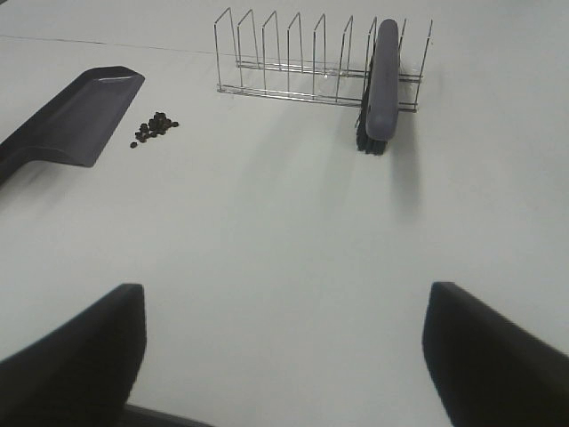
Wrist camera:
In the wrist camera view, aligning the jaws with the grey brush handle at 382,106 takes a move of 97 millimetres to the right and 5 millimetres up.
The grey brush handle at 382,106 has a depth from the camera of 410 millimetres.
